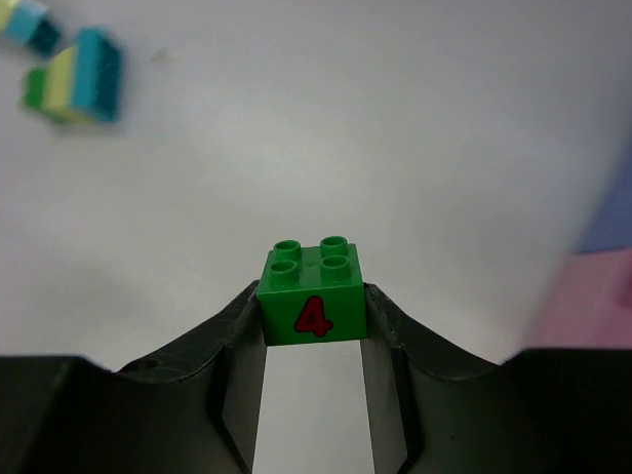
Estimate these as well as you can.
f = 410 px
What is the distance between the camera and the table at 298,124 (centimetres)? Leave out the unit.
30
What is the distance between the camera and the surface at 145,225 (centimetres)? Leave out the unit.
31
What is the distance between the camera and the surface at 65,53 (centimetres)? Leave out the unit.
30
What is the distance between the camera and the numbered brick at 312,287 (centimetres)? Leave out the unit.
12
What is the distance between the camera and the surface at 418,20 (centimetres)? Leave out the unit.
30
What is the distance between the camera and the surface at 82,53 (centimetres)? Leave out the unit.
29
Out of the surface at 6,167 and the surface at 315,280, which one is the farther away?
surface at 6,167
